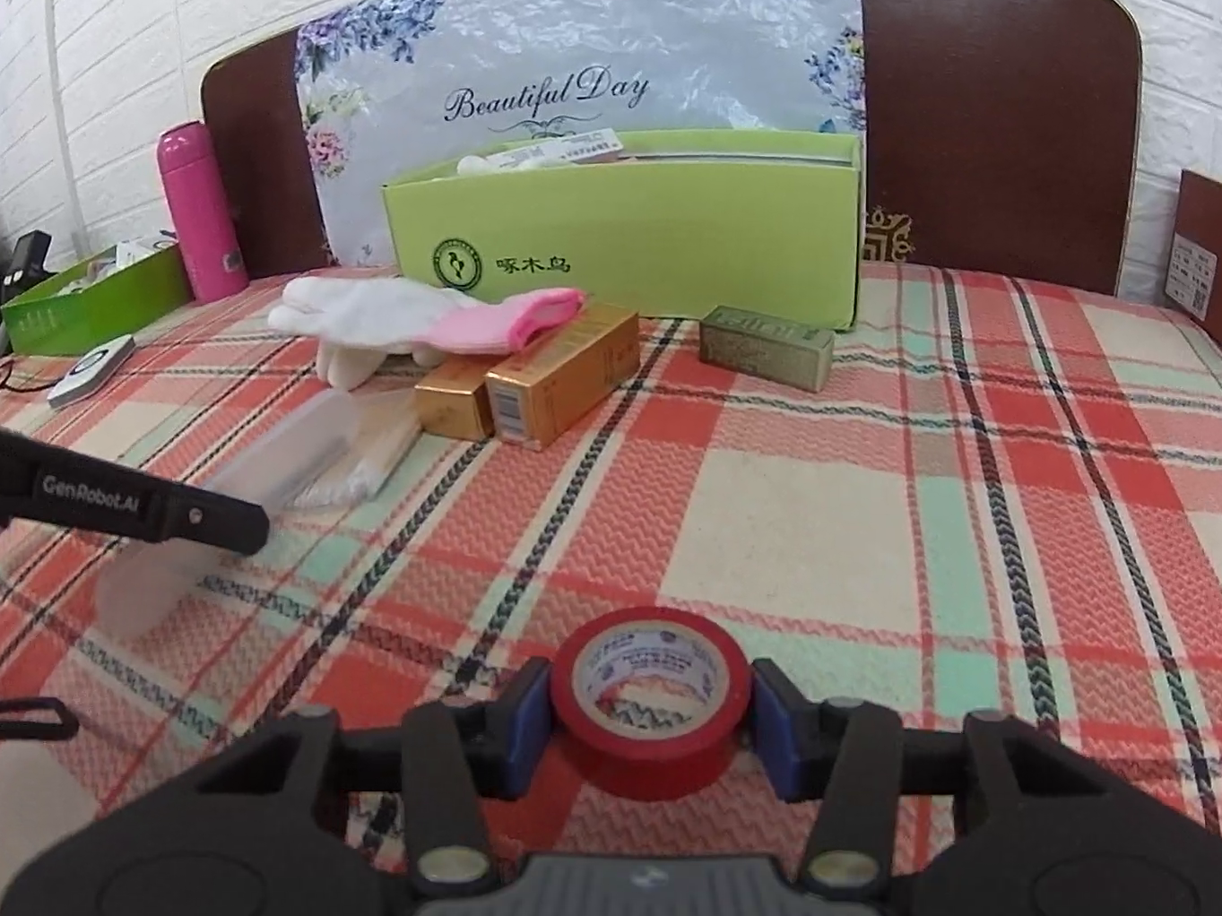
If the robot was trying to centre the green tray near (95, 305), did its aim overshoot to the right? Yes
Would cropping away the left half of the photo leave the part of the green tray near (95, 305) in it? No
